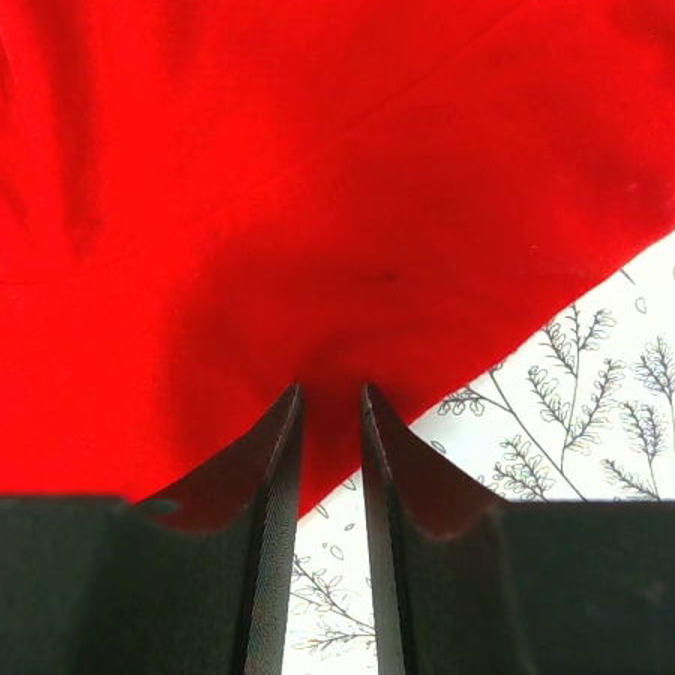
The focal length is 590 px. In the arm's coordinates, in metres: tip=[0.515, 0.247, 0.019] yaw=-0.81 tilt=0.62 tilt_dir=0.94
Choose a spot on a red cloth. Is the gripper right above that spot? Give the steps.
Red cloth: at (167, 188)
Going straight down, the gripper lands at: (331, 397)
Offset right in the picture: about -0.038 m
Offset up in the picture: about 0.051 m
Picture right, in the arm's axes = (cos(yaw), sin(yaw)) = (cos(-0.81), sin(-0.81)) = (0.689, -0.724)
Picture up, in the arm's axes = (-sin(yaw), cos(yaw)) = (0.724, 0.689)
Move = offset right * picture right + offset up * picture up = -0.038 * (0.689, -0.724) + 0.051 * (0.724, 0.689) = (0.011, 0.063) m
Goal = tip + move = (0.515, 0.247) + (0.011, 0.063) = (0.526, 0.310) m
Length of the move = sqrt(0.011^2 + 0.063^2) = 0.064 m
Lined up (within 0.02 m)? 0.064 >= 0.02, so no
